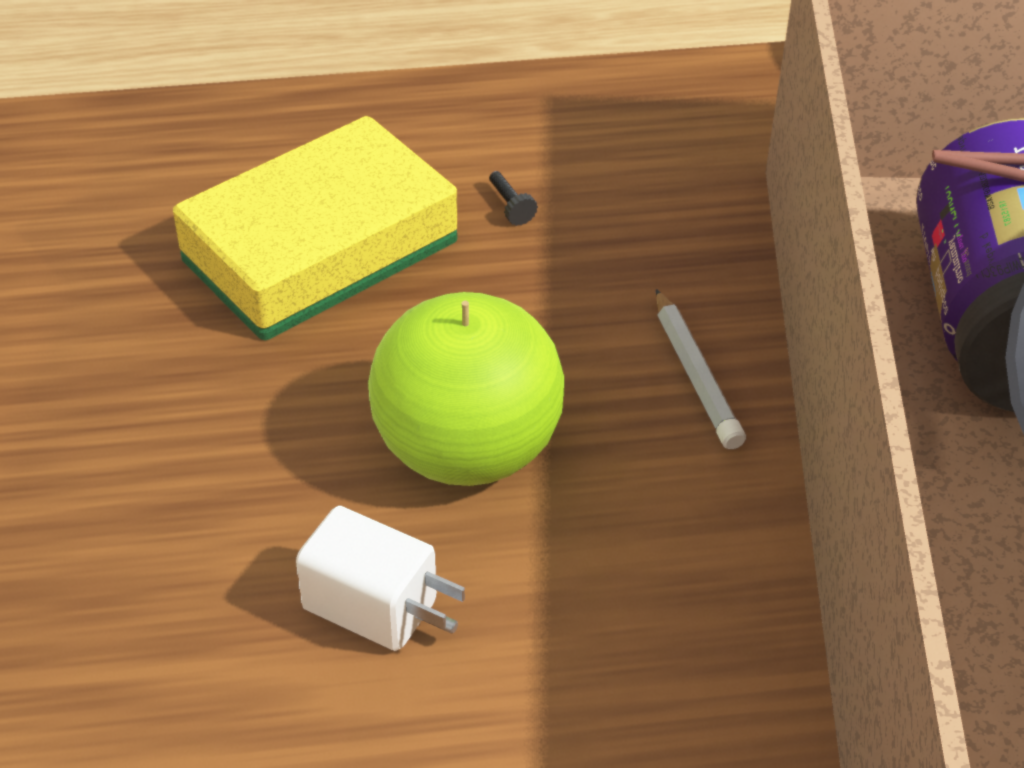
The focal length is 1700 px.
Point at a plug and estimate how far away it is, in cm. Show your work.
Location: (371, 579)
Edges: (302, 547), (430, 606)
Apparent size = √((430 − 302)² + (606 − 547)²) = 141 px
True size ≈ 5.0 cm
Depth = focal length × true size / apparent size = 1700 × 5.0 / 141 = 60.3 cm
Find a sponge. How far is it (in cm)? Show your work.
Location: (316, 226)
Edges: (203, 281), (431, 167)
Apparent size = √((431 − 203)² + (281 − 167)²) = 255 px
True size ≈ 10.6 cm
Depth = focal length × true size / apparent size = 1700 × 10.6 / 255 = 70.7 cm
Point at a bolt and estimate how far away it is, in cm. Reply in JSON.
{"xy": [516, 203], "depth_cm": 72.5}
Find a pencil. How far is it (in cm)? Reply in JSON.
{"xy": [700, 374], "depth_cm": 66.2}
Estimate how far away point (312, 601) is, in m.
0.583
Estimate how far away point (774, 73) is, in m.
0.813
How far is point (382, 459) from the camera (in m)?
0.642
